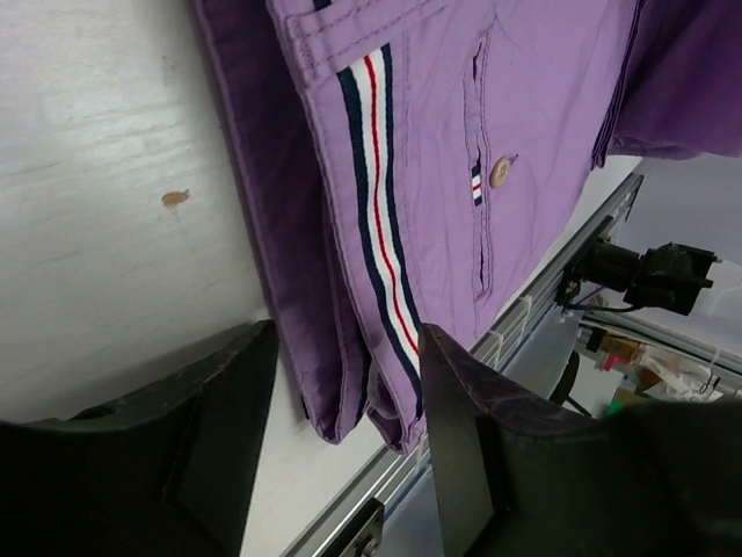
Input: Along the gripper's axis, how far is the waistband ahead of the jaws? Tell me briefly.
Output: The waistband: 2.0 centimeters.
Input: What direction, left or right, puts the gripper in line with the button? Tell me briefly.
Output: Confirmed: right.
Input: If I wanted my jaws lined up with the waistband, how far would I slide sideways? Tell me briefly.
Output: 0.8 centimeters right to line up with the waistband.
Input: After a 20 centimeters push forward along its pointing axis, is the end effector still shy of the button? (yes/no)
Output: no
